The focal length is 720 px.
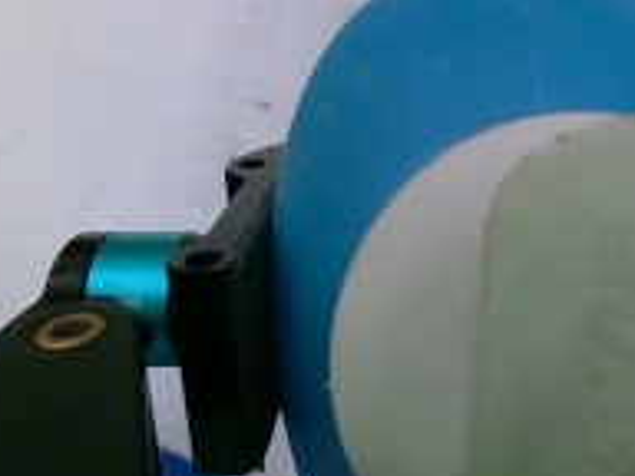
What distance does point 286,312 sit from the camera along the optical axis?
9.1 cm

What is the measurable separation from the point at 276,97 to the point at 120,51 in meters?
0.083

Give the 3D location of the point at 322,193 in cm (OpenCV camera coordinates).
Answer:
(0.1, -0.5, 8.6)

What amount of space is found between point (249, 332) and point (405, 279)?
0.030m

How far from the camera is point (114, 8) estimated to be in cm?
37.5

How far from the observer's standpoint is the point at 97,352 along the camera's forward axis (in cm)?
7.5

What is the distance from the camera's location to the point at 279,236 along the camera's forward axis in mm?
93

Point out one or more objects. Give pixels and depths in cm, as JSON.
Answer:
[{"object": "white cap", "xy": [580, 338], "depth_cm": 5.7}]

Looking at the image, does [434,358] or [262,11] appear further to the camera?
[262,11]

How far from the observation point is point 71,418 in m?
0.067

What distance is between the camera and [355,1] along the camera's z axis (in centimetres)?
34.7

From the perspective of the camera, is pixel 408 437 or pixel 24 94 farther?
pixel 24 94

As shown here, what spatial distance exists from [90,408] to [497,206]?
1.58 inches

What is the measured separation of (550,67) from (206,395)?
0.054 m

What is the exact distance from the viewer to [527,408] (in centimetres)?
5.8

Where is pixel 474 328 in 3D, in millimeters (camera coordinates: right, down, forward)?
(13, 7, 58)

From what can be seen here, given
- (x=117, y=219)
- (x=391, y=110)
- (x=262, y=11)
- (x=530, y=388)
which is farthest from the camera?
(x=117, y=219)

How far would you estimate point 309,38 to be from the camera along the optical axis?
35.4 centimetres
